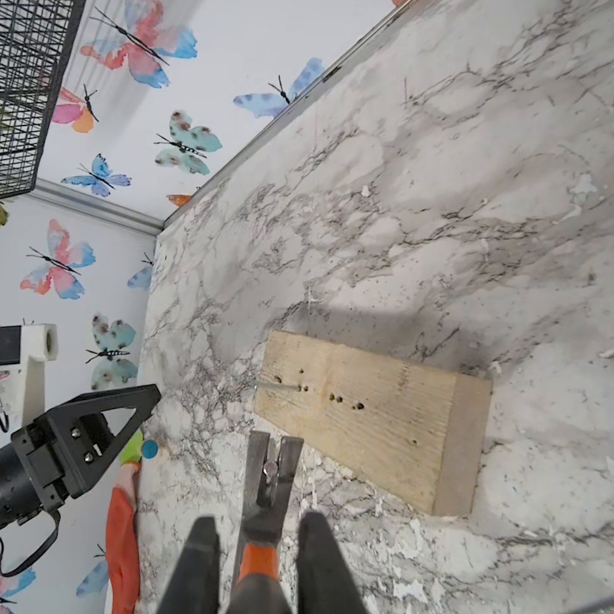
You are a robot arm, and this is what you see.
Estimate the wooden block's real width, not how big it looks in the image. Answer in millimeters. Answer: Around 78 millimeters, I'd say.
